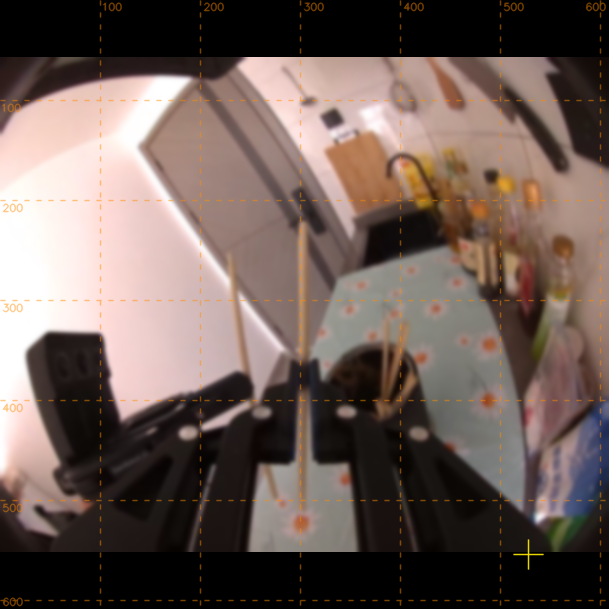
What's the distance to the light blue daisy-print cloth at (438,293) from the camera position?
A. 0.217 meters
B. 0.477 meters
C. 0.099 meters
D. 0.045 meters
B

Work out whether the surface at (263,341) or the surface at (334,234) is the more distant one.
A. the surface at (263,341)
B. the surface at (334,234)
A

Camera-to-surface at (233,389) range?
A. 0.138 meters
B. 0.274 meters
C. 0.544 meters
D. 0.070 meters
A

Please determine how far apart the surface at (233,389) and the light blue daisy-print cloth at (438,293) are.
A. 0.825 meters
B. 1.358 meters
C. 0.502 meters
C

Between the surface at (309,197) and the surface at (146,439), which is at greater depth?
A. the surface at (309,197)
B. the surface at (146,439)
A

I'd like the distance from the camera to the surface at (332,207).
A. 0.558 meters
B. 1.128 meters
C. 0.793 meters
B

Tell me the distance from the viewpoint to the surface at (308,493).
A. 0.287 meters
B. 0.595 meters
A

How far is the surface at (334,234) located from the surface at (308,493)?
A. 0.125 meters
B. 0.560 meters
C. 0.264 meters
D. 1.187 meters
D

